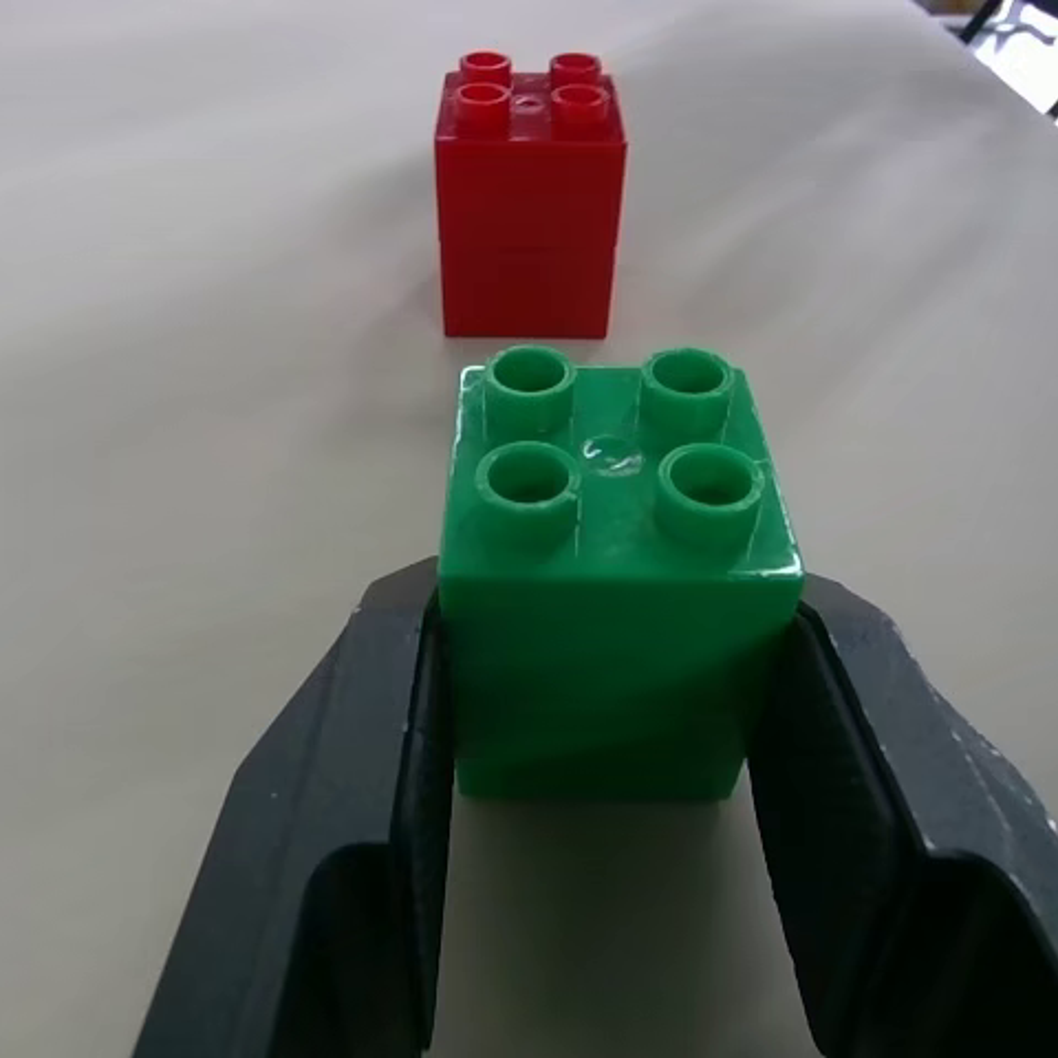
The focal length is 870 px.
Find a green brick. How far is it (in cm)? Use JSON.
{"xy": [624, 567], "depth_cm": 7.3}
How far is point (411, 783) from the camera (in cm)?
6.1
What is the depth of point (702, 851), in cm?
9.3
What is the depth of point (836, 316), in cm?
17.1
